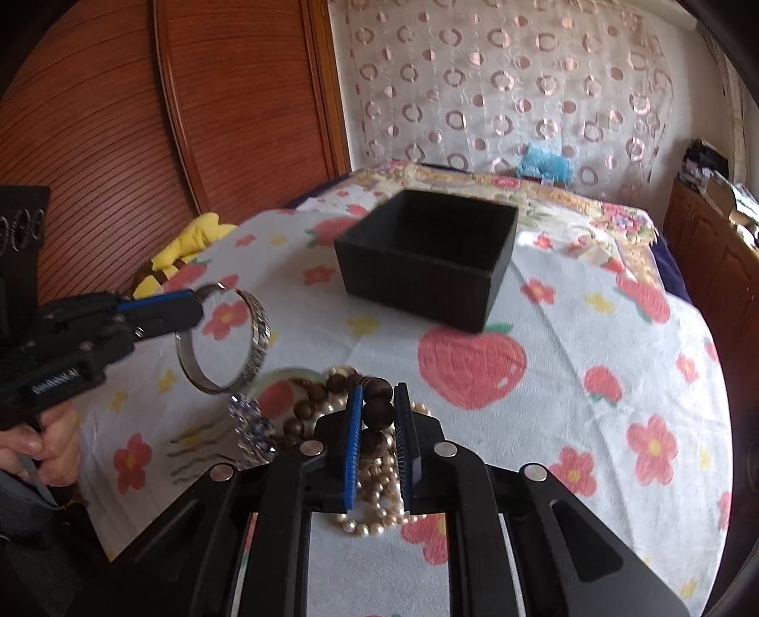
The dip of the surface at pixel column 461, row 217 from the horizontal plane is 69°.
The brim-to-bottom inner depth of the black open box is 1.9 inches.
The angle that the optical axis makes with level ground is 42°.
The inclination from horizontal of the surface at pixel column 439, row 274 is 89°.
